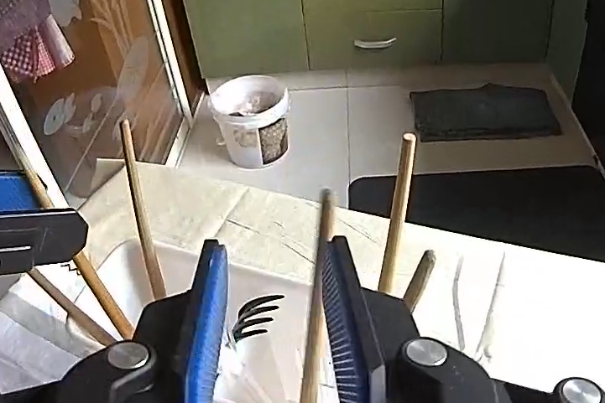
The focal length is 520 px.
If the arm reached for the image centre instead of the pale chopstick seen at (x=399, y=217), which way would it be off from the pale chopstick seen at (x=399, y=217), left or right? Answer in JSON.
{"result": "left"}
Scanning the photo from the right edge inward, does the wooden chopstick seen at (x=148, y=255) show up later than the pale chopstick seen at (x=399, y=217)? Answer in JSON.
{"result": "yes"}
